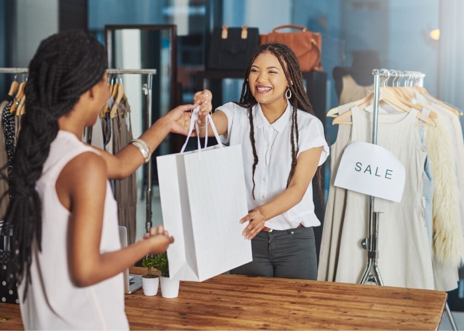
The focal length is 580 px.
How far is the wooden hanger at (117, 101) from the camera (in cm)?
357.6
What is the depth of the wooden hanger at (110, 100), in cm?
355.7
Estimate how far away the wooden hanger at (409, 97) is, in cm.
299.2
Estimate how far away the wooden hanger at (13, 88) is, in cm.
355.5
